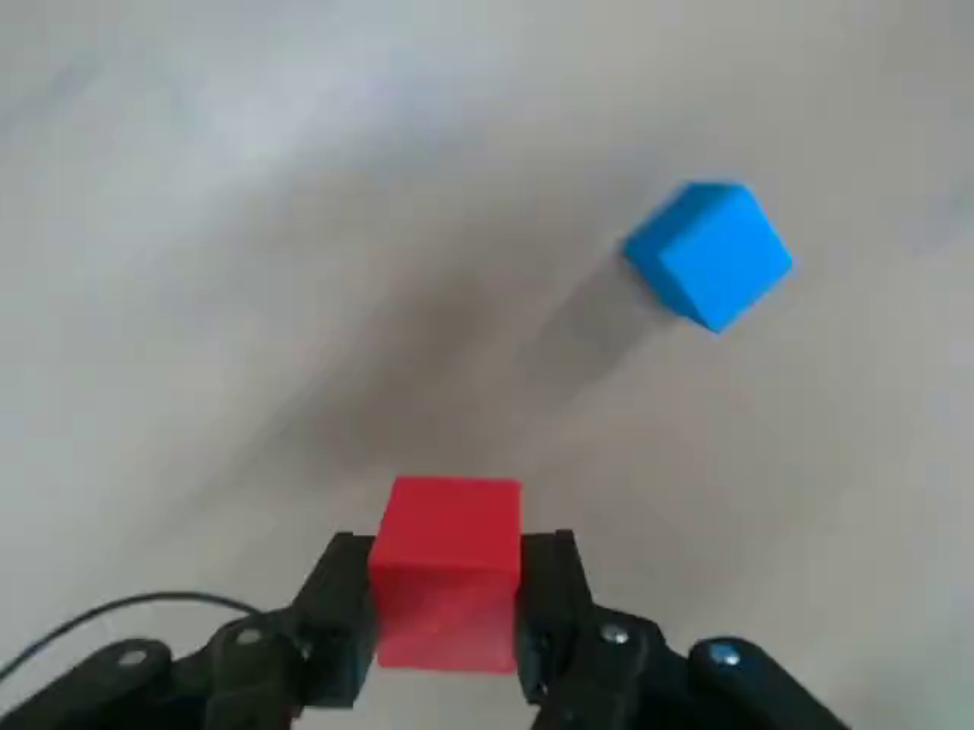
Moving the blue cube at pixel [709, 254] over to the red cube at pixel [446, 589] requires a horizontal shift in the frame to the left.
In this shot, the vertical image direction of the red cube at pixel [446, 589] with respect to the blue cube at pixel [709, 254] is down.
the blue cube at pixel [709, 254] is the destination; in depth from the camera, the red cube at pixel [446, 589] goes farther
